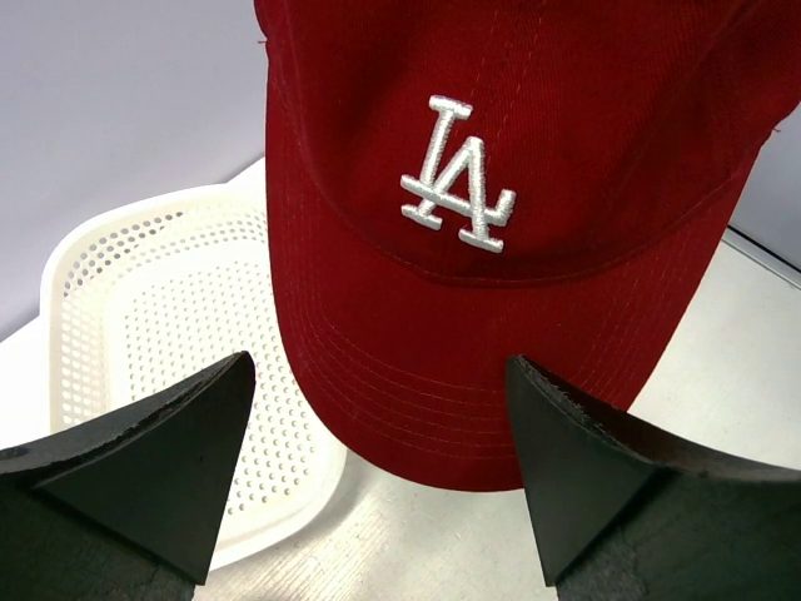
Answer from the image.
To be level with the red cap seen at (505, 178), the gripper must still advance 2 cm.
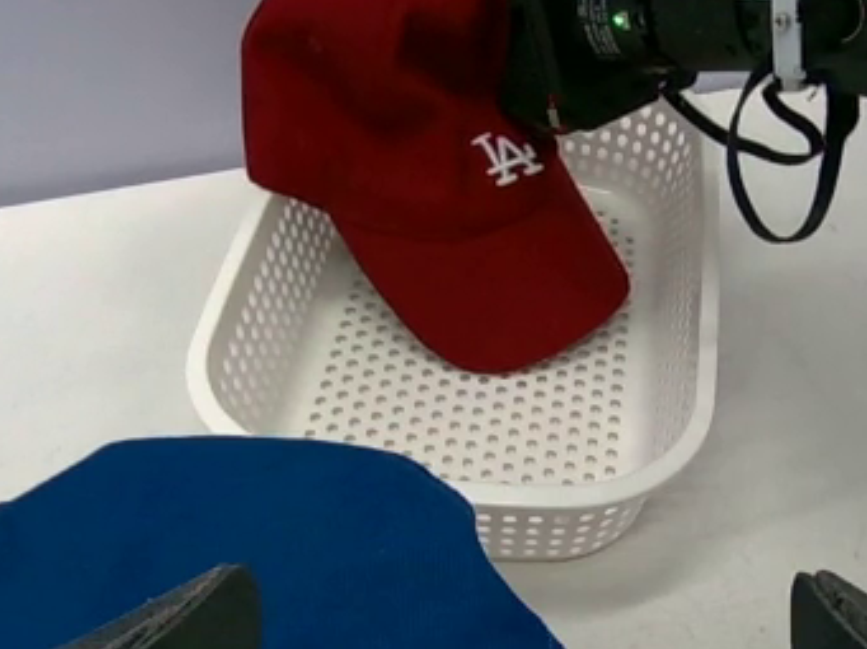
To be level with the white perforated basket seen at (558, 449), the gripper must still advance 27 cm.
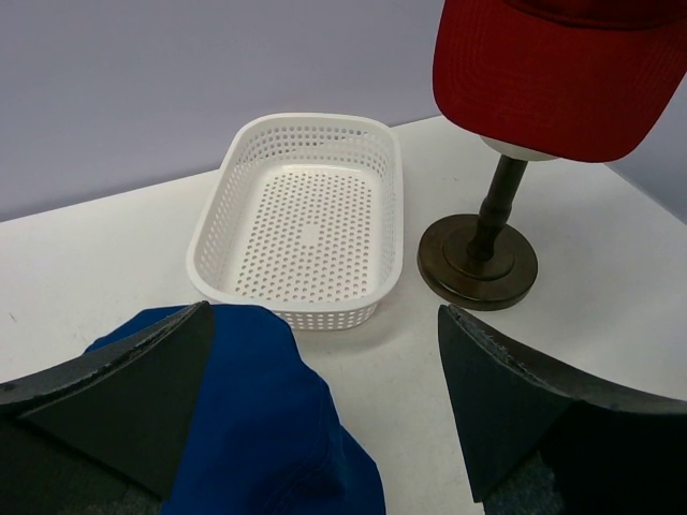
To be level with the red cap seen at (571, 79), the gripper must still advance 17 cm.
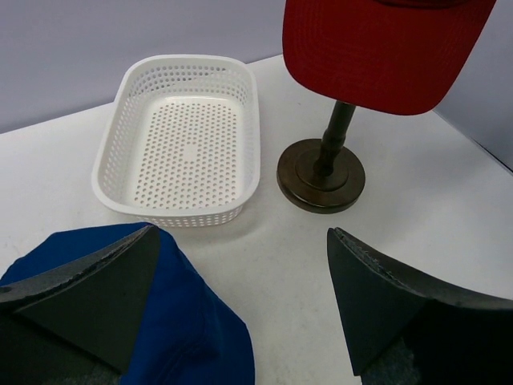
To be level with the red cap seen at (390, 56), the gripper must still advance 17 cm.
